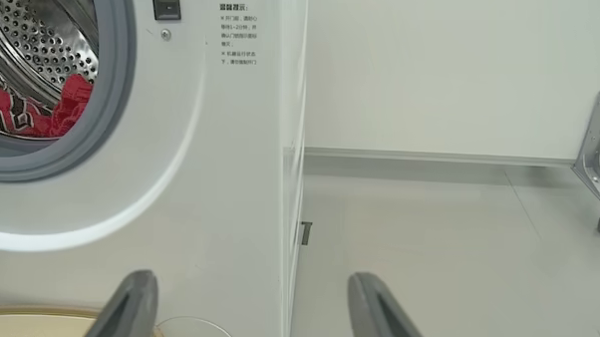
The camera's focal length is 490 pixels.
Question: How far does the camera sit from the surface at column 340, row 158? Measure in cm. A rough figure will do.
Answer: I'd say 132 centimetres.

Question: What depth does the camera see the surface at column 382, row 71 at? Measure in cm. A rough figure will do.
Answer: Somewhere near 108 centimetres.

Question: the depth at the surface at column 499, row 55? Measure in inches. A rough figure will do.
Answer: The depth is 42 inches.

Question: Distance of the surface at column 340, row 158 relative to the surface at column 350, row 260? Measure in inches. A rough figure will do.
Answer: Roughly 19 inches in a straight line.

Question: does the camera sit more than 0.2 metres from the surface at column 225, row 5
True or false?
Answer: True

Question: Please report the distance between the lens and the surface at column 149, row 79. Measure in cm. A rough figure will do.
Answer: 43 centimetres, roughly.

